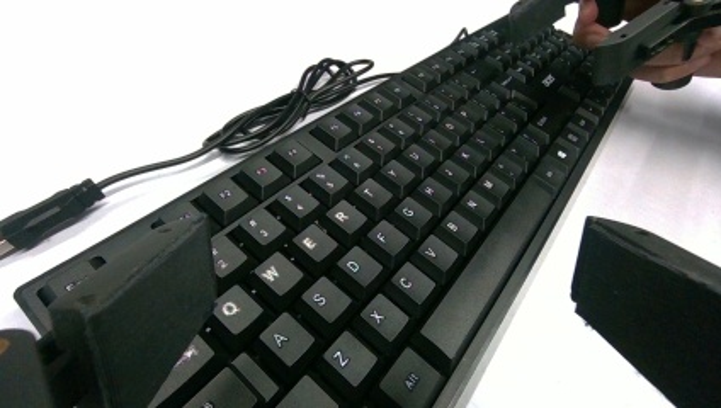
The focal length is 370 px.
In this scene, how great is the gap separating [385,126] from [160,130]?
12.1cm

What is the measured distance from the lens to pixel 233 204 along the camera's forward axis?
14.7 cm

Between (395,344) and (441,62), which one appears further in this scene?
(441,62)

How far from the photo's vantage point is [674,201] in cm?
23.6

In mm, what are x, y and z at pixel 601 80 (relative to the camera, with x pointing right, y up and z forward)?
(124, 63, 186)

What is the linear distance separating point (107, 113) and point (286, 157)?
0.111 metres

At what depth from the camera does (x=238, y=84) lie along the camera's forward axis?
0.773ft

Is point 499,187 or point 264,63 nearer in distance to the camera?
point 499,187

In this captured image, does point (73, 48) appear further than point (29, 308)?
Yes

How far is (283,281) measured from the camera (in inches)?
5.15

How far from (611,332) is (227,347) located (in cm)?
10.5

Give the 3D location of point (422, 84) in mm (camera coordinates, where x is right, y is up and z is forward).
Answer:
(41, 76, 234)

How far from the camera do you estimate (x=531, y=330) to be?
0.157m

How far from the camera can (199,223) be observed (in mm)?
78

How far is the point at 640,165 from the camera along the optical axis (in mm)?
256

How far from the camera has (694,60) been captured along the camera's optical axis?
243 millimetres

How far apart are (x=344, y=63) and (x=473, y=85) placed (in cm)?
9.0
